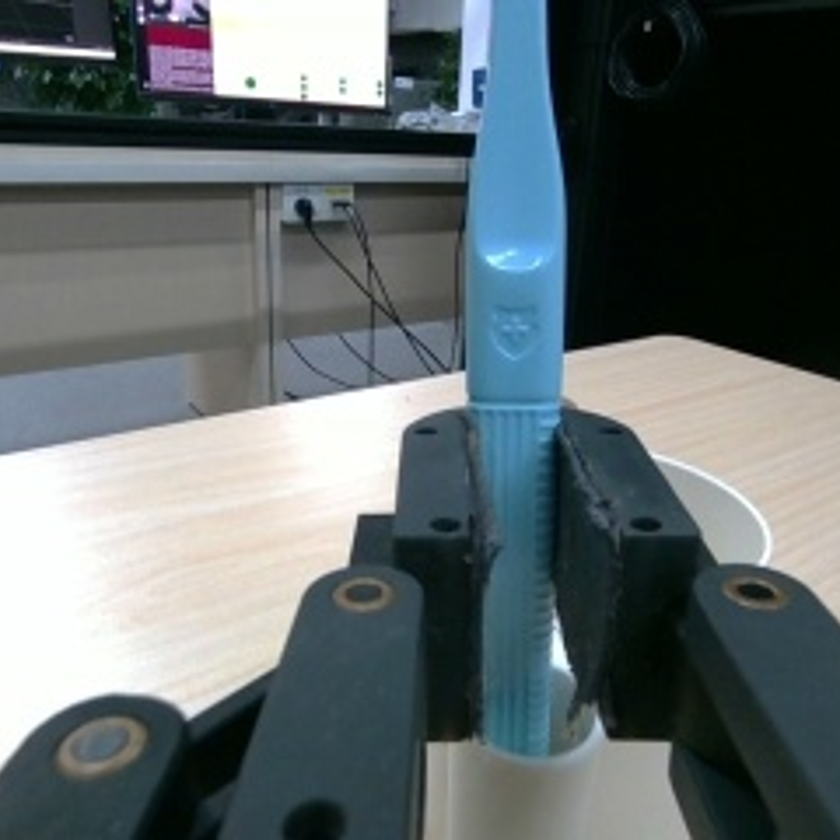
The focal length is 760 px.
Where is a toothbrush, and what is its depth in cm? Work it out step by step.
Location: (516, 194)
Endpoints: (467, 378), (561, 378)
Span in the image = 561 - 467 = 94 px
Real span: about 1.2 cm
Distance from the camera = focal length * real span / span in the image = 760 * 1.2 / 94 = 9.7 cm
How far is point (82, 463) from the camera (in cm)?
39.5
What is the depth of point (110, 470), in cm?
39.1
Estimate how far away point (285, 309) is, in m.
1.408
